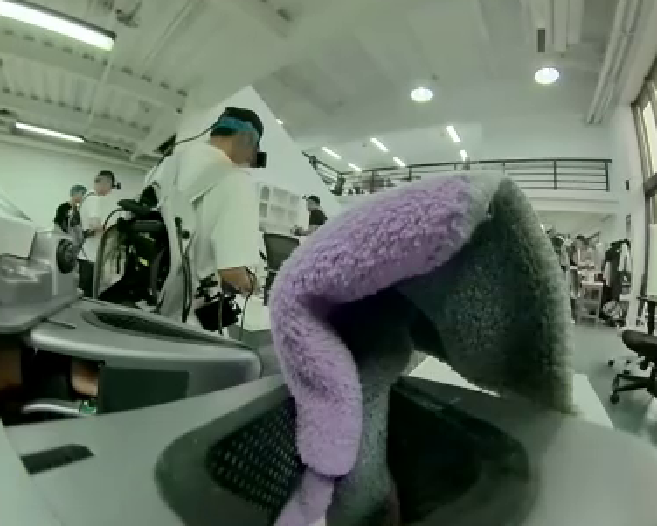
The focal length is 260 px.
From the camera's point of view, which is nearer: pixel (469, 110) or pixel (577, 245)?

pixel (577, 245)

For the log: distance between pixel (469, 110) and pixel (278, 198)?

roughly 4.94 m

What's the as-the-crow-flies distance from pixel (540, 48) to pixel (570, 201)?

roughly 3.13 m

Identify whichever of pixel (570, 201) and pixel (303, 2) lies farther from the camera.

pixel (570, 201)

